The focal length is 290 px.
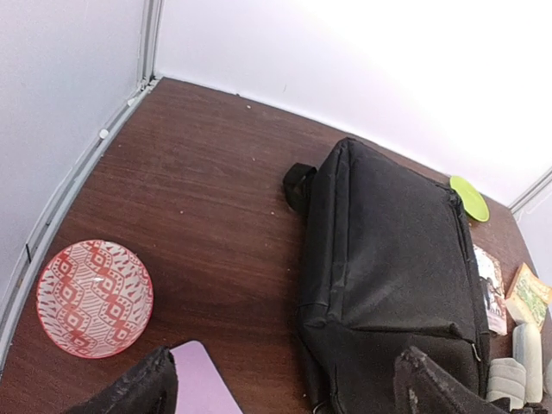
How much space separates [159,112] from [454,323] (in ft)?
1.862

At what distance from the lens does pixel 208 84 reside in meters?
0.583

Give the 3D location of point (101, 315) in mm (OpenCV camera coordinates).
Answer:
(-189, 103, 249)

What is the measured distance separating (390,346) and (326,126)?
484mm

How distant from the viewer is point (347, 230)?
34.0 cm

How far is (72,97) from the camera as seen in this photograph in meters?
0.316

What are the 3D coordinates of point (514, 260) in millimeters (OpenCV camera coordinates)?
(628, 120, 611)

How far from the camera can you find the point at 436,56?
49.5cm

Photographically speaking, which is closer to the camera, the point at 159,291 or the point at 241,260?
the point at 159,291

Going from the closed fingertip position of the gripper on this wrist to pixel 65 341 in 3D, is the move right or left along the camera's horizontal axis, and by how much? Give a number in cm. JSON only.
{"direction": "left", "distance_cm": 19.5}

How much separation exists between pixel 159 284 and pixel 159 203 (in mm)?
115

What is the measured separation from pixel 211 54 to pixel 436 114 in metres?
0.530

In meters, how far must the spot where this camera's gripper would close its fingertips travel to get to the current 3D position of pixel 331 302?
0.213

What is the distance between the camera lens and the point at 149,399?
0.246ft

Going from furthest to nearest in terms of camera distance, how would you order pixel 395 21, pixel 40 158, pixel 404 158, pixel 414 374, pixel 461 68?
pixel 404 158
pixel 461 68
pixel 395 21
pixel 40 158
pixel 414 374

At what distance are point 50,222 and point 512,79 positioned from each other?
0.944m

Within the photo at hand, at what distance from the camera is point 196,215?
1.234 feet

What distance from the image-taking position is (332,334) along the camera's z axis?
27.1cm

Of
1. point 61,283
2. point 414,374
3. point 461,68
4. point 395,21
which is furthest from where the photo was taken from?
point 461,68

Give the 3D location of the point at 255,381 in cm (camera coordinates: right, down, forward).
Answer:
(-3.0, 17.8, 27.6)

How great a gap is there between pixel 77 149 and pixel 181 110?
203 mm

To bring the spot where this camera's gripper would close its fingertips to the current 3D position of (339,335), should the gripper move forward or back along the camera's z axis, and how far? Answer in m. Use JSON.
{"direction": "forward", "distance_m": 0.180}

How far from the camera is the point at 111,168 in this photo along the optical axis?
1.209 ft

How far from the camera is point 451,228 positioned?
41.6cm

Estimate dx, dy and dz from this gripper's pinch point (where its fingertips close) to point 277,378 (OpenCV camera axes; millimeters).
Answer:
(-8, 126, 193)

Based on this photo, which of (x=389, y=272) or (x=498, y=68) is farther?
(x=498, y=68)

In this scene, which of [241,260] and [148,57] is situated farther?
[148,57]
